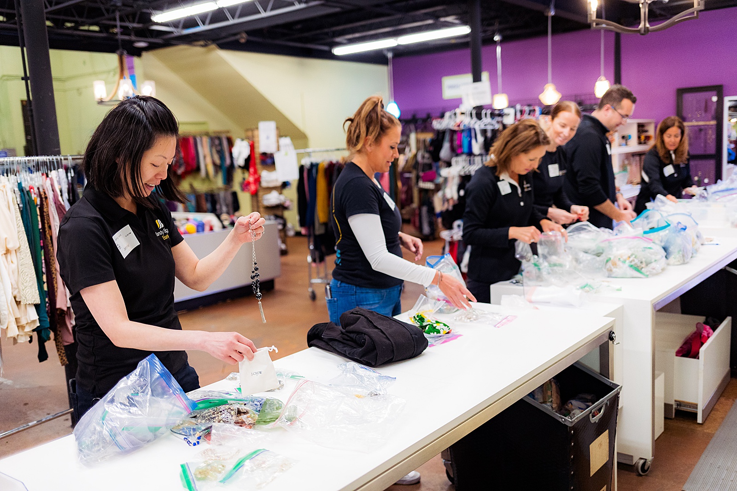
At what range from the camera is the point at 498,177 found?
10.0 feet

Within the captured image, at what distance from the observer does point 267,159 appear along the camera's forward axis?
9672 millimetres

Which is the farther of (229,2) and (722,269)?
(229,2)

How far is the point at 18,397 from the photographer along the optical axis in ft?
13.9

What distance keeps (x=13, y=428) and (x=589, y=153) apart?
13.5 ft

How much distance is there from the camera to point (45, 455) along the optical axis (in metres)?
1.44

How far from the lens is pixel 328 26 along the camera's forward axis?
1071 centimetres

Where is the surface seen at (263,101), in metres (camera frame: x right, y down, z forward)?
(-1.93, -2.65, 10.97)

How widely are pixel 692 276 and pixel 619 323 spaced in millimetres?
672

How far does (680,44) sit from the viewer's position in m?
9.19

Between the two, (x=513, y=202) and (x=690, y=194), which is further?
(x=690, y=194)

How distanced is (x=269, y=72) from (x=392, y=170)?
3.43m

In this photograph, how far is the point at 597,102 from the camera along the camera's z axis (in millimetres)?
10750

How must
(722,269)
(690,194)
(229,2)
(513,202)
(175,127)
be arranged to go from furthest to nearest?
(229,2) > (690,194) > (722,269) > (513,202) > (175,127)

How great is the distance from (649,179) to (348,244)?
409 centimetres

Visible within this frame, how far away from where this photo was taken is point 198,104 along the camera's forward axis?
11.1 meters

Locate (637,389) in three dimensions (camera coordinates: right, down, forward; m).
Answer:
(1.19, 0.64, 2.62)

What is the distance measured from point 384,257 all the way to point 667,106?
29.5 feet

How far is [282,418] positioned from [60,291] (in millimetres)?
2460

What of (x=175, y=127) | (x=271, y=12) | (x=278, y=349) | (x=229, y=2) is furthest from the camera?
(x=271, y=12)

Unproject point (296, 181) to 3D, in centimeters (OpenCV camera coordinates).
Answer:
(-135, -121, 1118)

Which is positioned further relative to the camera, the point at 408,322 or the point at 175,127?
the point at 408,322

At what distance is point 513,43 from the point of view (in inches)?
468
